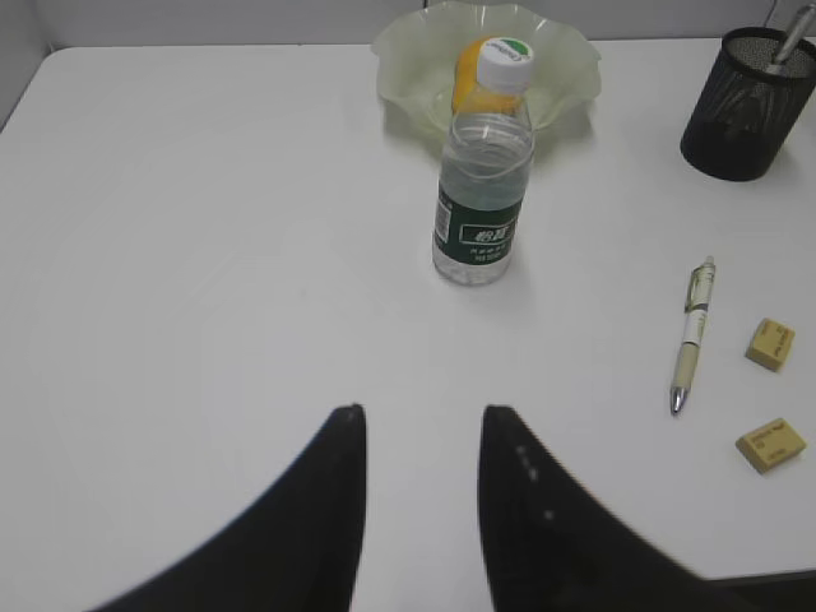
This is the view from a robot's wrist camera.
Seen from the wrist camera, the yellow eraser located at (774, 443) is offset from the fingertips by 207 millimeters right.
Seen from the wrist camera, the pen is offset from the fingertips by 197 millimeters right.
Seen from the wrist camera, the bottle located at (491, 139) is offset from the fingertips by 44 millimeters right.
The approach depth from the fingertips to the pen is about 309 millimeters.
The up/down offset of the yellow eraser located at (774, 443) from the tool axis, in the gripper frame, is 142 millimeters down.
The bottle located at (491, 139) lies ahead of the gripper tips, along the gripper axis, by 273 millimeters.
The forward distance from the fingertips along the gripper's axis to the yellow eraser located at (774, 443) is 210 millimeters.
